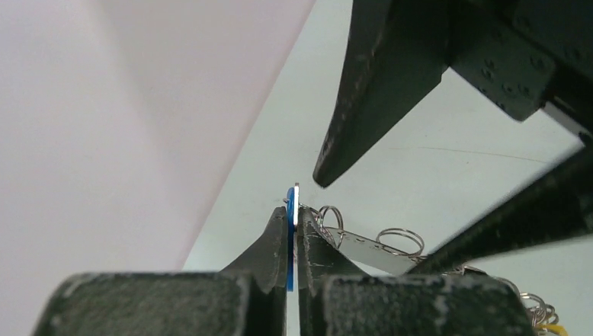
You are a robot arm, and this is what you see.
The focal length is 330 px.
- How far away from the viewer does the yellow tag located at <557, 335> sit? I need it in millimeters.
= 275
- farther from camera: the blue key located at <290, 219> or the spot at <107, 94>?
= spot at <107, 94>
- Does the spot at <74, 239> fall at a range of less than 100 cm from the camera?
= Yep.
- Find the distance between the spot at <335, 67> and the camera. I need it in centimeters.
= 64.1
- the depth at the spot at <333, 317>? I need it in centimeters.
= 3.4
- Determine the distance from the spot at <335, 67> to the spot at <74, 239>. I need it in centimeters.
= 57.9
